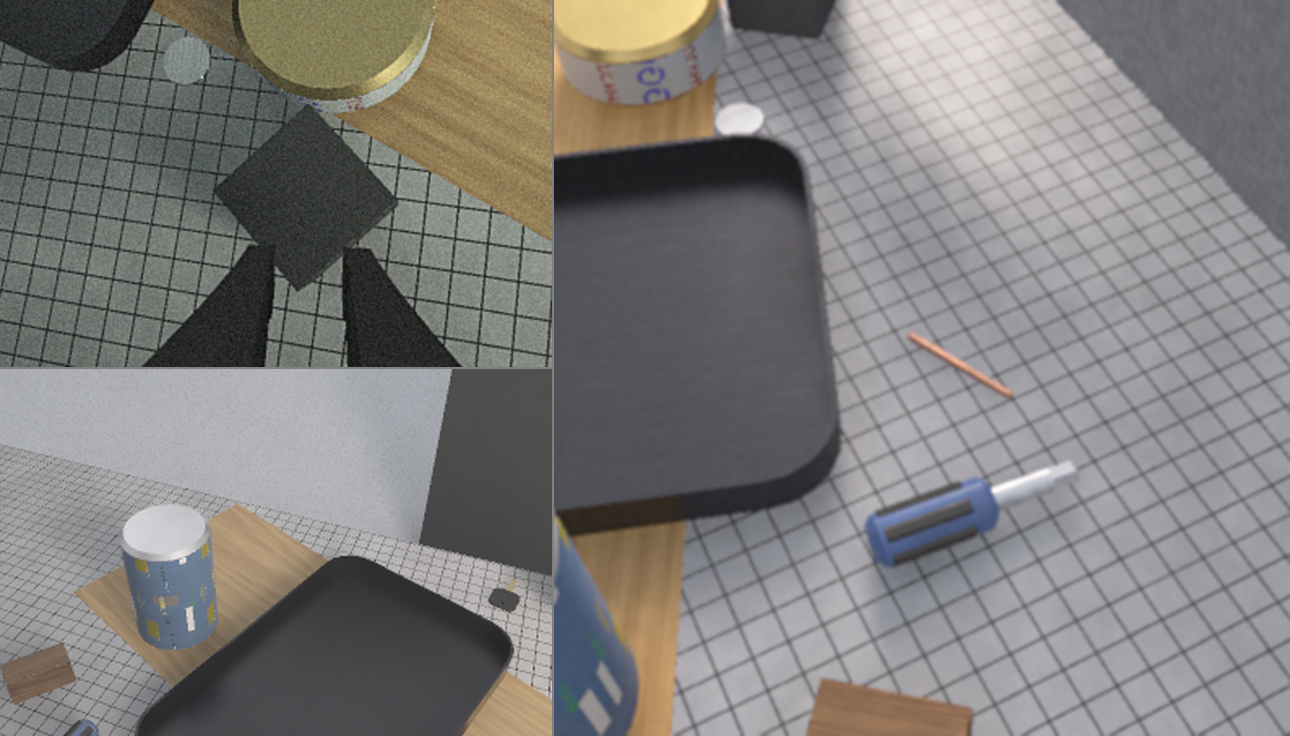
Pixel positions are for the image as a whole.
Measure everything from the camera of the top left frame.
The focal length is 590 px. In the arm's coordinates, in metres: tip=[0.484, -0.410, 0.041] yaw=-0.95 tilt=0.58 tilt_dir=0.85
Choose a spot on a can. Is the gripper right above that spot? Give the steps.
Can: pixel (335, 8)
Spot straight below the gripper: (322, 260)
Offset right in the image ≈ 0.001 m
Offset up in the image ≈ 0.099 m
Image right, in the arm's axes = (cos(yaw), sin(yaw)) = (cos(-0.95), sin(-0.95)) = (0.582, -0.813)
Image up, in the arm's axes = (-sin(yaw), cos(yaw)) = (0.813, 0.582)
Move = offset right × image right + offset up × image up = 0.001 × (0.582, -0.813) + 0.099 × (0.813, 0.582) = (0.081, 0.057) m
New position = tip + move = (0.484, -0.410) + (0.081, 0.057) = (0.565, -0.353) m
Length of the move = √(0.081² + 0.057²) = 0.099 m
Lined up (within 0.02 m)? 0.099 ≥ 0.02, so no
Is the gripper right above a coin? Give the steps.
Coin: pixel (187, 61)
Spot straight below the gripper: (322, 260)
Offset right in the image ≈ -0.073 m
Offset up in the image ≈ 0.087 m
Image right, in the arm's axes = (cos(yaw), sin(yaw)) = (cos(-0.95), sin(-0.95)) = (0.582, -0.813)
Image up, in the arm's axes = (-sin(yaw), cos(yaw)) = (0.813, 0.582)
Move = offset right × image right + offset up × image up = -0.073 × (0.582, -0.813) + 0.087 × (0.813, 0.582) = (0.028, 0.110) m
New position = tip + move = (0.484, -0.410) + (0.028, 0.110) = (0.512, -0.300) m
Length of the move = √(0.028² + 0.110²) = 0.114 m
Lined up (within 0.02 m)? 0.114 ≥ 0.02, so no
